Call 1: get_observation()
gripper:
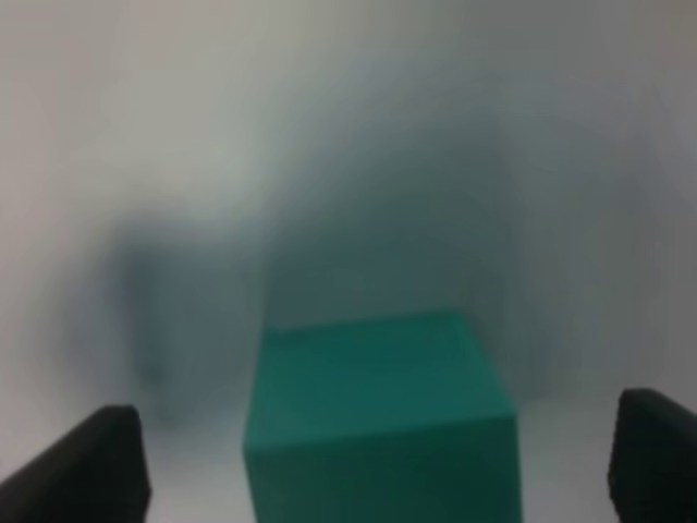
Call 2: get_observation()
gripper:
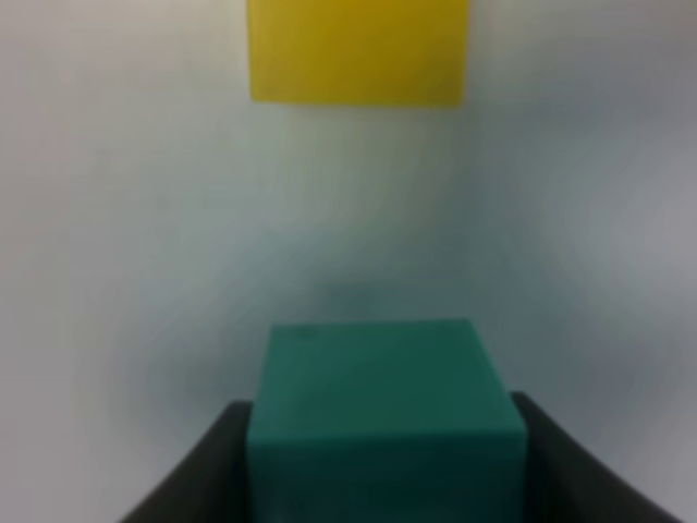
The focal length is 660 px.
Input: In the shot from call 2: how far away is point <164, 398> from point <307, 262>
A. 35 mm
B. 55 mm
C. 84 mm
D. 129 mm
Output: B
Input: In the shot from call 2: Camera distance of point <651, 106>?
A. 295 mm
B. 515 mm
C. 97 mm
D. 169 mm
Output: D
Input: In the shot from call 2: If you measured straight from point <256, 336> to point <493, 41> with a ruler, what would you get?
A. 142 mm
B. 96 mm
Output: B
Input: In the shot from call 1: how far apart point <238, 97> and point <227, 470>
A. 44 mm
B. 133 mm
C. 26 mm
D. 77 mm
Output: D
